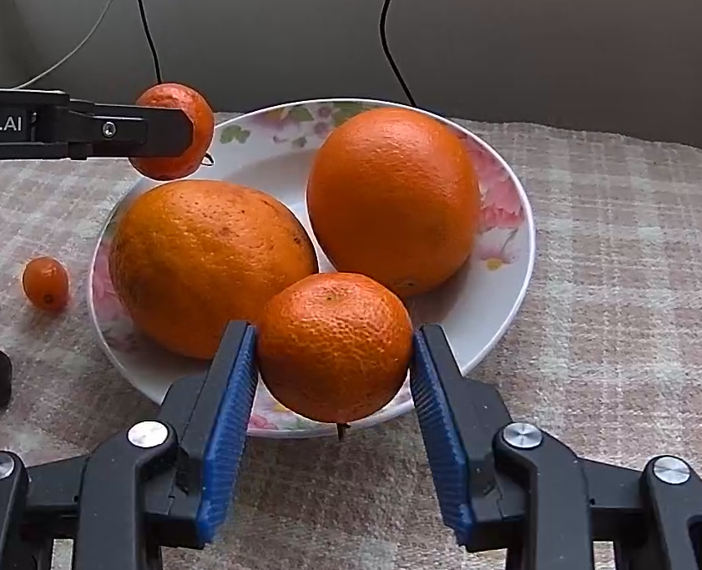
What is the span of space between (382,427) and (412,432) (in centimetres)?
1.0

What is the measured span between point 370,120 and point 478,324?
8.1cm

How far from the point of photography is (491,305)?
16.8cm

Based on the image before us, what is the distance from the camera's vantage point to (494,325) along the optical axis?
0.158 meters

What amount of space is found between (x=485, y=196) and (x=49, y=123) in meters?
0.164

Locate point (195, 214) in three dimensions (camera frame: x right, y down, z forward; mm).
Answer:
(-47, -20, 149)

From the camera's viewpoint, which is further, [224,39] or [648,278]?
[224,39]

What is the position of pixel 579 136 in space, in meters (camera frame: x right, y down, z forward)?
(0.135, -0.083, 0.272)

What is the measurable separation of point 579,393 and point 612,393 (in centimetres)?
1.3

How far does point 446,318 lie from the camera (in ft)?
0.588

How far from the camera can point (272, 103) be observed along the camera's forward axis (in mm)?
452

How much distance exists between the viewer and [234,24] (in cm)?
40.0

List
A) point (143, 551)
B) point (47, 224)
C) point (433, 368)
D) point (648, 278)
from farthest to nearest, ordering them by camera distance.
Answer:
point (47, 224), point (648, 278), point (433, 368), point (143, 551)

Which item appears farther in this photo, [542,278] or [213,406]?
[542,278]

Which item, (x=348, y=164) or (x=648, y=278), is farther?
(x=648, y=278)

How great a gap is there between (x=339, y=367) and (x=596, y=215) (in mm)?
179

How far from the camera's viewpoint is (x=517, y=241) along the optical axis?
18.2 cm

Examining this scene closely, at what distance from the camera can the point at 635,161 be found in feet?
0.822

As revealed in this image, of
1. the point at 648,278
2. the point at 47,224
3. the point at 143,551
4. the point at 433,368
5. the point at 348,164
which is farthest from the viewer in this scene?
the point at 47,224

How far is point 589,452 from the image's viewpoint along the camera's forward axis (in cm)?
15.6

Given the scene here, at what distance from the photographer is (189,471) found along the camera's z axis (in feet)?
0.244

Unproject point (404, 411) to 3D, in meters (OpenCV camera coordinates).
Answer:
(0.015, 0.036, 0.143)

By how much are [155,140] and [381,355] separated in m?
0.120
